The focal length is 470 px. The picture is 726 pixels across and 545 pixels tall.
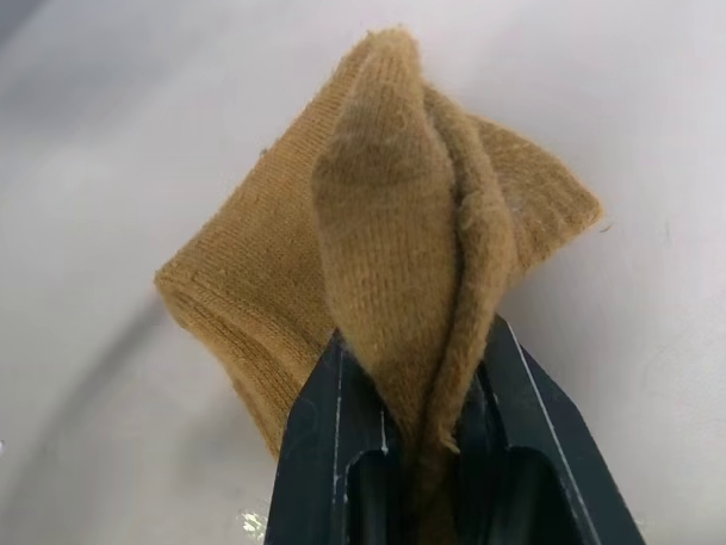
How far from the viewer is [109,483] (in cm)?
10.3

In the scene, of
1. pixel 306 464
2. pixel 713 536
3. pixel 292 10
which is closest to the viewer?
pixel 306 464

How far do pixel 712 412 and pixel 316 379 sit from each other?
81 millimetres

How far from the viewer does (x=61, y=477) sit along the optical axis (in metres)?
0.106

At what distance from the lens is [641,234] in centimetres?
10.4

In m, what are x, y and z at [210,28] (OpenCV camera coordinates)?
(-0.051, -0.081, 0.154)

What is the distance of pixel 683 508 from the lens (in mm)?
85

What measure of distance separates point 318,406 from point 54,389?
0.088 metres

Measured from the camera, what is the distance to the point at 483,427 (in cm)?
6.1

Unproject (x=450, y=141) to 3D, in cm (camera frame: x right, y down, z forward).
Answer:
(1.6, -2.3, 8.4)

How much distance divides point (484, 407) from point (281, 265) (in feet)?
0.170

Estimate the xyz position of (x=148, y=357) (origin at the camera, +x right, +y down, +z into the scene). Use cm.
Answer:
(-5.1, 2.0, 11.1)

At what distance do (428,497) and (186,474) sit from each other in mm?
61

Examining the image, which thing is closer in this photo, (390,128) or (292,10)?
(390,128)

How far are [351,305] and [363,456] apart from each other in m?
0.020

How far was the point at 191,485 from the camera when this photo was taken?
101 mm

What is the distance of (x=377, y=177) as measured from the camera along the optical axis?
0.235 ft

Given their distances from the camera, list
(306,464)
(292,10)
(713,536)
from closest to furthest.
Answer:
1. (306,464)
2. (713,536)
3. (292,10)

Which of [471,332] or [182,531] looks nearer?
[471,332]

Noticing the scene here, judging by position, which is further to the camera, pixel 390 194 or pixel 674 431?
pixel 674 431

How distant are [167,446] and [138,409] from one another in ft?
0.038

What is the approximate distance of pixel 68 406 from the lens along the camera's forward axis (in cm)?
11.2

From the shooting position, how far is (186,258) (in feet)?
0.353
